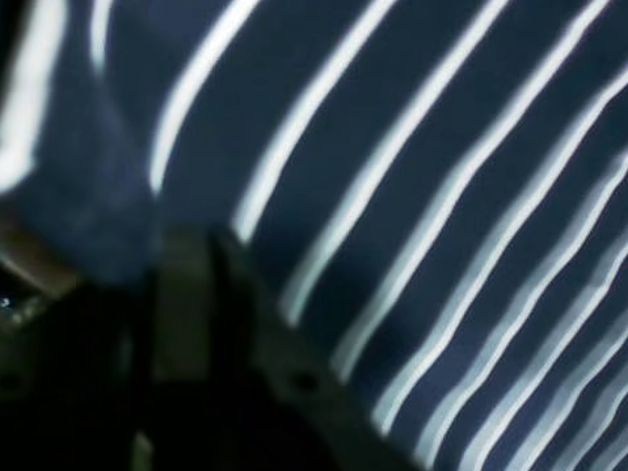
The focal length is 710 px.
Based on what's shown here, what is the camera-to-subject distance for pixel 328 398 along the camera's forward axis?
0.09m

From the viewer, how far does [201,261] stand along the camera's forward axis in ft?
0.36

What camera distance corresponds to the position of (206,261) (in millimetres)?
109

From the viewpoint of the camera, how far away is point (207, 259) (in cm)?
10.9
